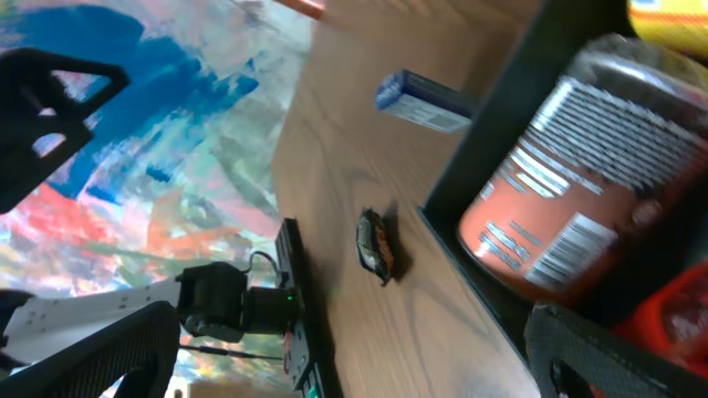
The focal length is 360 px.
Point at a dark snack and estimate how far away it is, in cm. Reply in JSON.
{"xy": [372, 243], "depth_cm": 35.1}
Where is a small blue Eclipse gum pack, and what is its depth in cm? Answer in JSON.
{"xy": [414, 98], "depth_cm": 26.7}
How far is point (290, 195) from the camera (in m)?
0.737
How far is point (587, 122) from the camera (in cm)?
13.6
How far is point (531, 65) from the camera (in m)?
0.166
